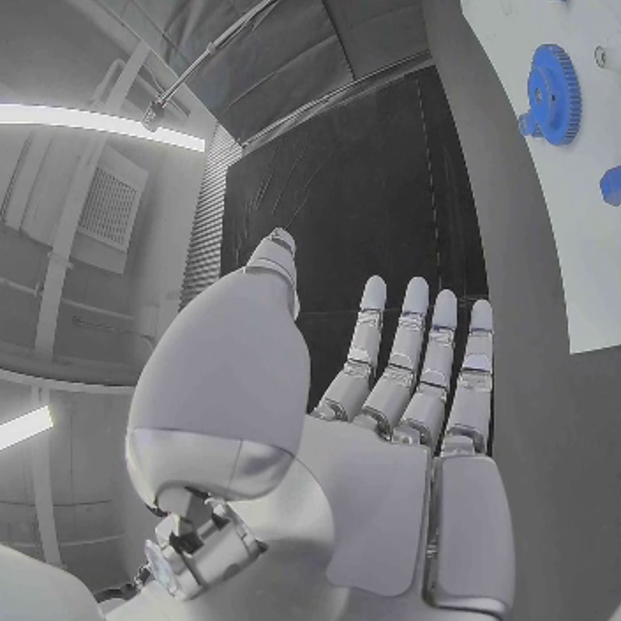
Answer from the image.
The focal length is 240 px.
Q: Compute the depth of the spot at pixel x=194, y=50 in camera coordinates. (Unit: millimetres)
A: 815 millimetres
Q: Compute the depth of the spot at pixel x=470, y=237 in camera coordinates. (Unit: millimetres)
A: 609 millimetres
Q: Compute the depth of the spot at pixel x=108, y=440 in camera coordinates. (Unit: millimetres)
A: 1628 millimetres
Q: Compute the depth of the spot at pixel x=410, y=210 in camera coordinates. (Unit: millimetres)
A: 729 millimetres
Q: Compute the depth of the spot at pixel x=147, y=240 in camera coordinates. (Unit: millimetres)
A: 1936 millimetres
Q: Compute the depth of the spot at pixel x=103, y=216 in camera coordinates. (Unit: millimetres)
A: 1588 millimetres
